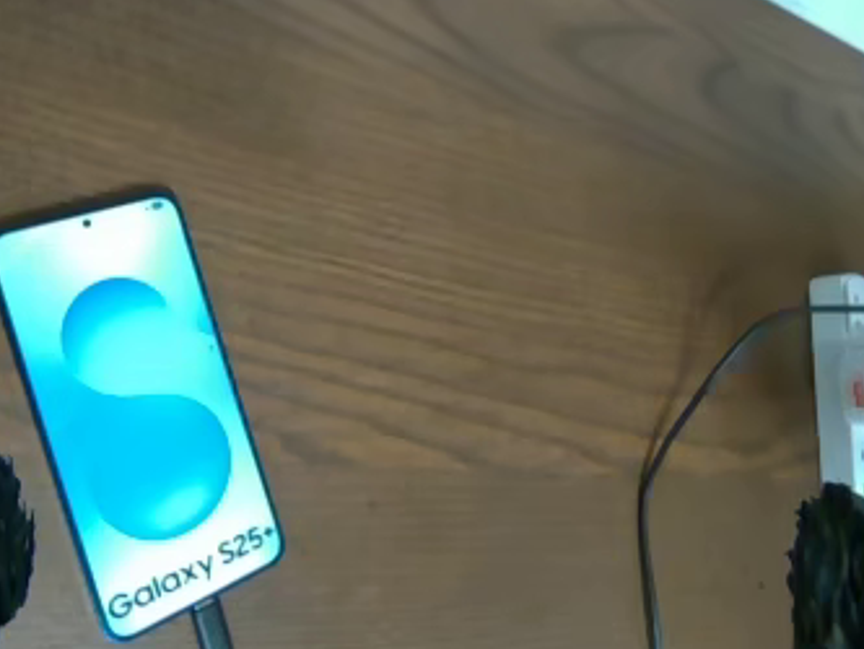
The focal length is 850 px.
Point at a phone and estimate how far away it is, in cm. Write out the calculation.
Pixel: (89, 263)
Edge pixels: (73, 205), (197, 601)
Size in the image = √((197 − 73)² + (601 − 205)²) = 415 px
Physical size ≈ 15.9 cm
Depth = focal length × physical size ÷ size in the image = 850 × 15.9 ÷ 415 = 32.6 cm
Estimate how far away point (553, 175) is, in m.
0.48
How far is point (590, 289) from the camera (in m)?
0.48
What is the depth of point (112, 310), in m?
0.32
